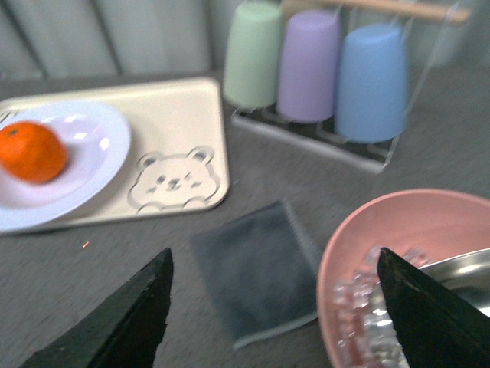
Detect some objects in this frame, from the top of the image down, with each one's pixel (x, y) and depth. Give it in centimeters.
- green cup: [256, 35], 34.4 cm
- purple cup: [310, 55], 32.9 cm
- blue cup: [373, 85], 31.4 cm
- white plate: [96, 136], 46.7 cm
- orange fruit: [31, 152], 36.7 cm
- beige bear tray: [176, 161], 42.9 cm
- pink bowl: [442, 225], 27.4 cm
- dark gray cloth: [259, 269], 31.8 cm

